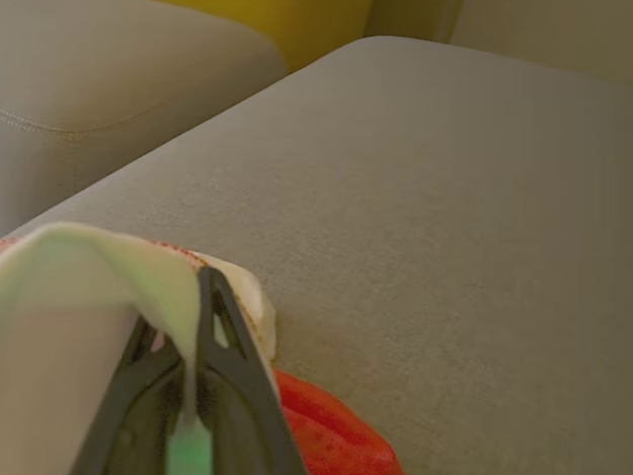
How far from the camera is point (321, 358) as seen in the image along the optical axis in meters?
0.266

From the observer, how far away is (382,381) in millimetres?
264

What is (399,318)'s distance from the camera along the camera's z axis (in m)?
0.296

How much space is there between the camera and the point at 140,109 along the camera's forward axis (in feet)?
1.637

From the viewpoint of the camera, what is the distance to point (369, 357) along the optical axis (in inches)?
10.77
